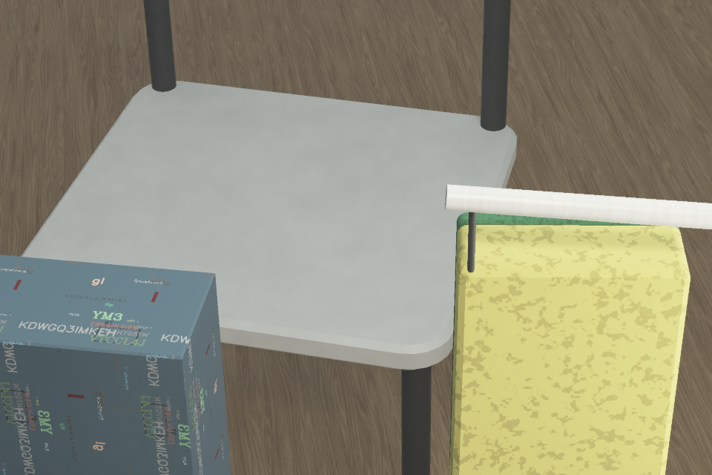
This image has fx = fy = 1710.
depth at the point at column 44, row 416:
636 mm
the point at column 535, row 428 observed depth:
558 mm
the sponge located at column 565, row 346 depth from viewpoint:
538 mm
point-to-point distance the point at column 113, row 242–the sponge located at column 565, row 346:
1198 mm
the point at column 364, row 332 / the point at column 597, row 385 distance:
1027 mm
